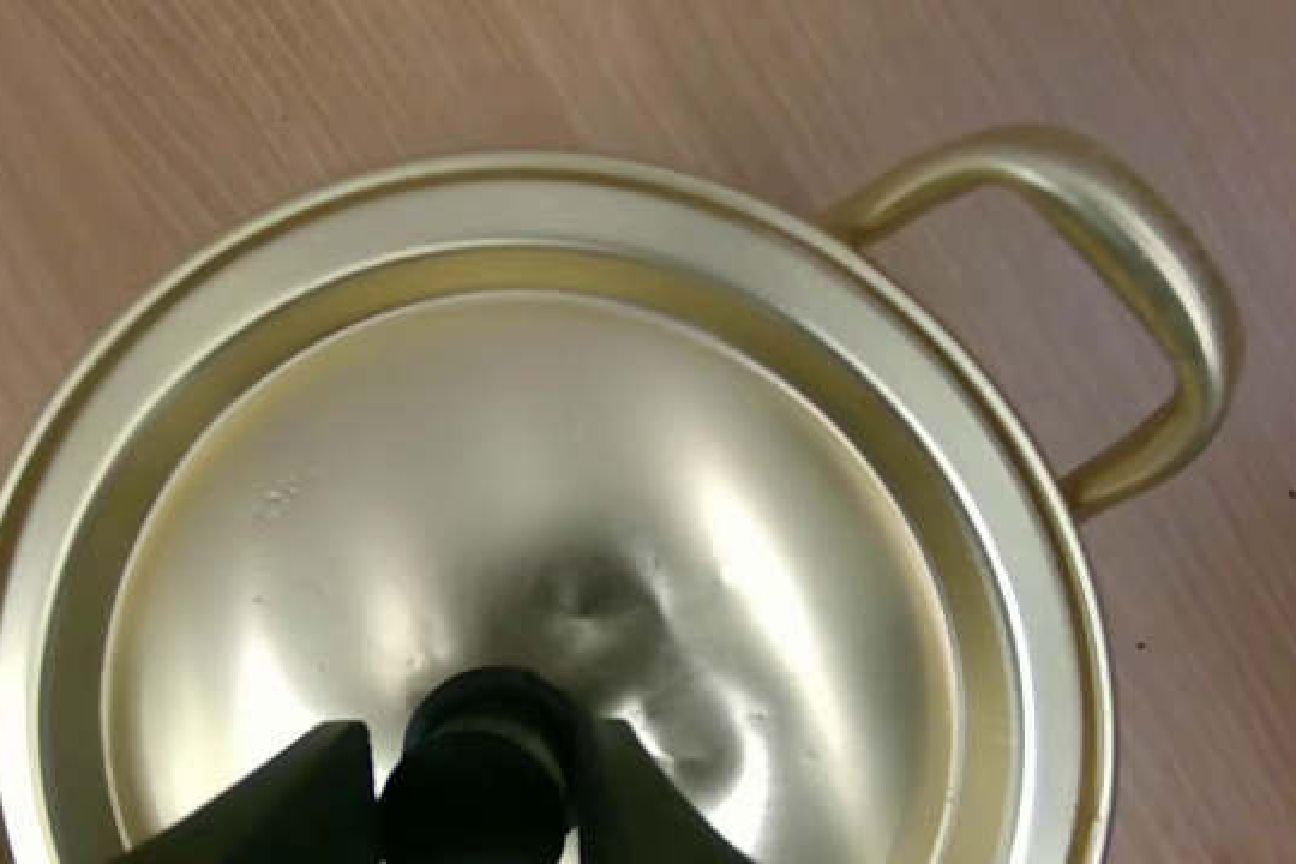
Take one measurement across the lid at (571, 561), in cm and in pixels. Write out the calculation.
Actual span ≈ 16.2 cm
Edges: (3, 501), (1094, 617)
Span in pixels = √((1094 − 3)² + (617 − 501)²) = 1097 px
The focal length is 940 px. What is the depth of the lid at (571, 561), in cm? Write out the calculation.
Distance = focal length × actual span ÷ span in pixels = 940 × 16.2 ÷ 1097 = 13.9 cm
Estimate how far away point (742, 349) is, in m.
0.139
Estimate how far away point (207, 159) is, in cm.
20.4
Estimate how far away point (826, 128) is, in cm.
19.6
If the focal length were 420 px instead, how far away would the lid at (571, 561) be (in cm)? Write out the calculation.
Distance = focal length × actual span ÷ span in pixels = 420 × 16.2 ÷ 1097 = 6.2 cm
